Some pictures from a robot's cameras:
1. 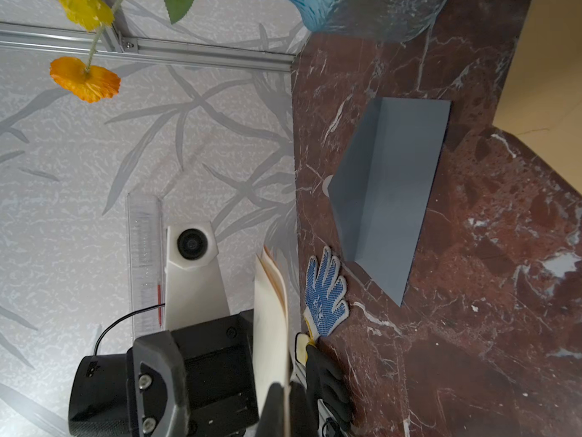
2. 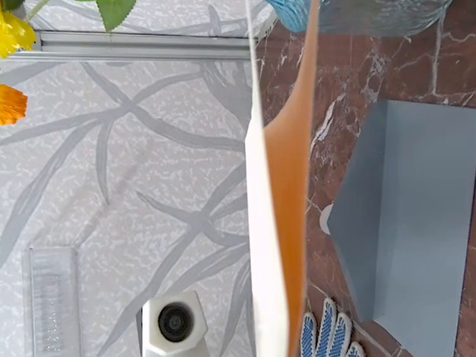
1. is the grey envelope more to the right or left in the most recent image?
right
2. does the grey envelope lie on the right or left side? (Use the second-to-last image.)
right
